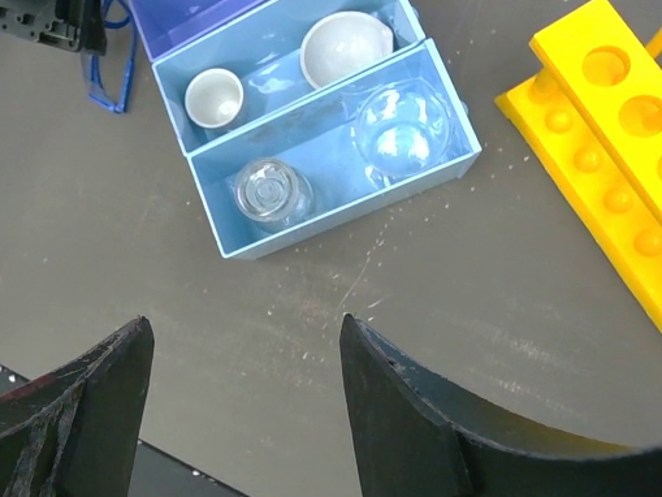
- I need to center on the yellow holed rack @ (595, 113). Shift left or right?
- right
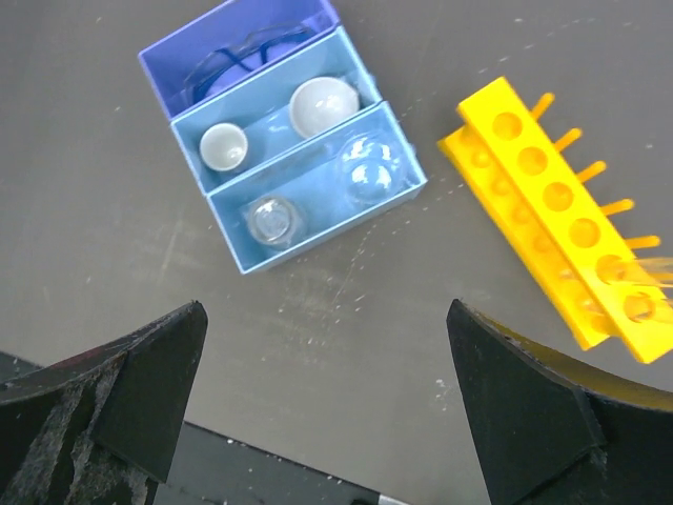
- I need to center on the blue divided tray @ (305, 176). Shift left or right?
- left
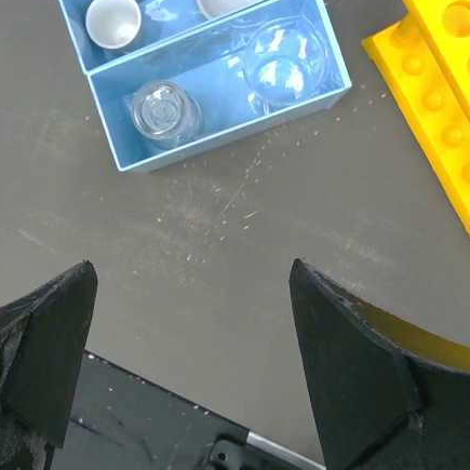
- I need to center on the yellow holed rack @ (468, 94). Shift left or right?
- right
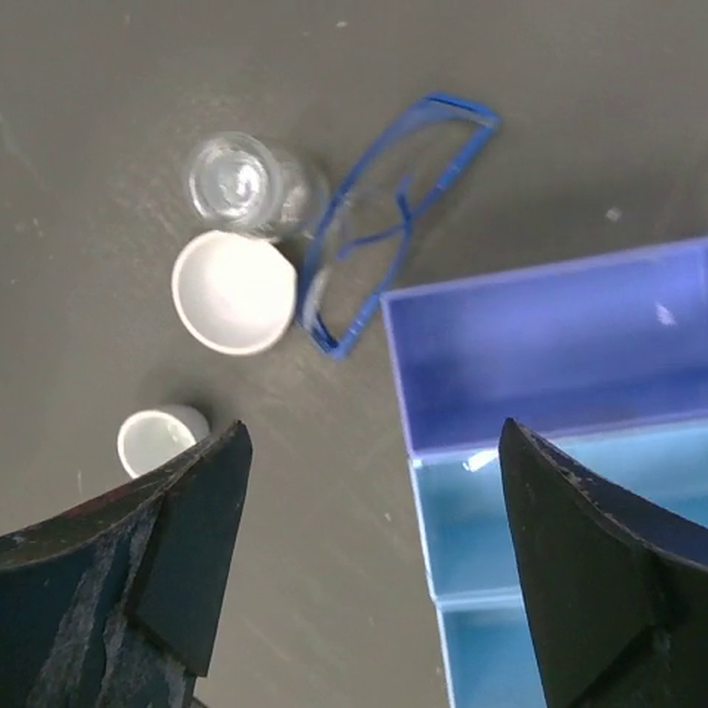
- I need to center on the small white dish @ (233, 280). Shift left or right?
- left
